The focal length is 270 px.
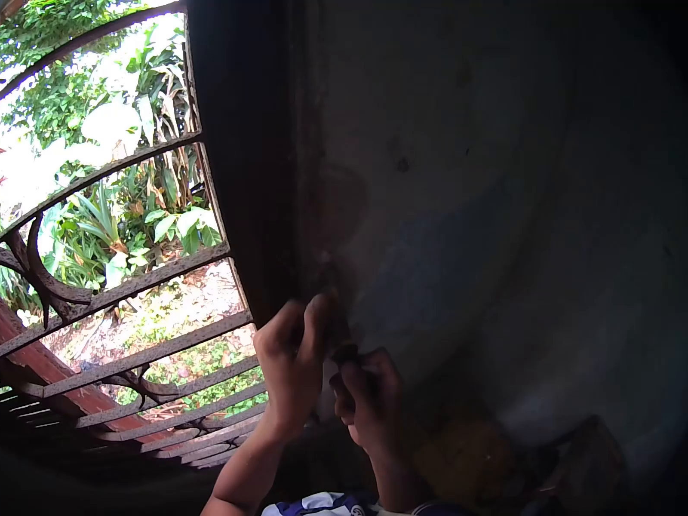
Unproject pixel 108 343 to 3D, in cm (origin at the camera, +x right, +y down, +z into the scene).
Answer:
(-201.4, 75.4, 151.3)

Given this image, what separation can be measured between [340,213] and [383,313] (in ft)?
0.755

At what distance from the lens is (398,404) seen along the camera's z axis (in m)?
0.262

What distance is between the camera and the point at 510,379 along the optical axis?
129.6 cm

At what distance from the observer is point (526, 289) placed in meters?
1.146

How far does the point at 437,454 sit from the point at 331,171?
85.56 inches

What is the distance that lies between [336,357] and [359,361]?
30mm

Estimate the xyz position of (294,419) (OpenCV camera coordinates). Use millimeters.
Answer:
(-46, 162, 226)

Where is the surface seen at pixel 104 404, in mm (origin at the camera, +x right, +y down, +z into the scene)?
(-422, 269, 269)

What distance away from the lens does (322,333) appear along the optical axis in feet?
0.800

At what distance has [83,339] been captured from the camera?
4.631ft

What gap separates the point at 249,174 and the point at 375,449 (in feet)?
1.127

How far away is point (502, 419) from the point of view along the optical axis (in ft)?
4.337

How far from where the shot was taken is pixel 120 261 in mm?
1579

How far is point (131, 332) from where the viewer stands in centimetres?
163.8

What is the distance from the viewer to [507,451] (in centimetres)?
129.5

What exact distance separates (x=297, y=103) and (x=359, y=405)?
288mm
